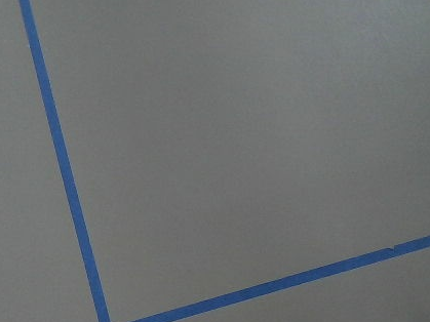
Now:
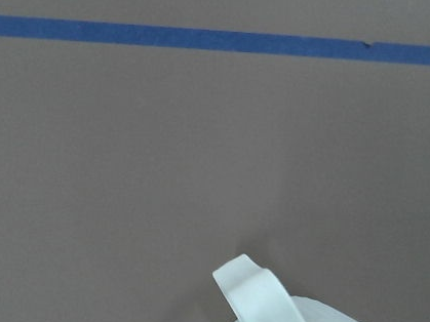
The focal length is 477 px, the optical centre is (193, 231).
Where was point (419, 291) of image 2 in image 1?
out of view
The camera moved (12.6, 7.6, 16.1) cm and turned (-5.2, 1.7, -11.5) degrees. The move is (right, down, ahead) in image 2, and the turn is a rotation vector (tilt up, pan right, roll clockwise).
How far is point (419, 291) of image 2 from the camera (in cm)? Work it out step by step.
In image 1: out of view, so can't triangulate
Depth: about 23.9 cm
